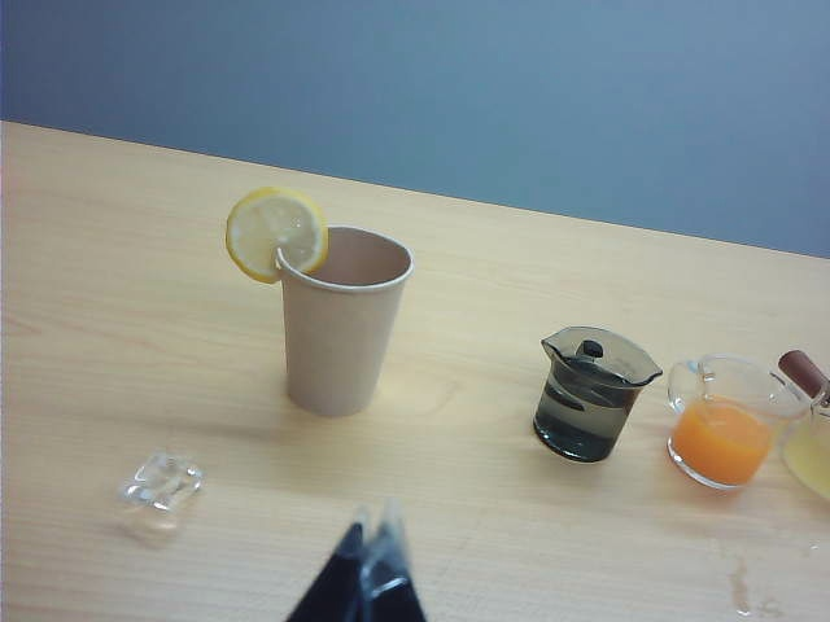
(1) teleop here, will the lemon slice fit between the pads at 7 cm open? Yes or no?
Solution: yes
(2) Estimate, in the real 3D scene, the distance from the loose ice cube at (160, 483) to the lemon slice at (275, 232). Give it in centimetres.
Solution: 13.4 cm
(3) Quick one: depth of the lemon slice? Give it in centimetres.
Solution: 30.4 cm
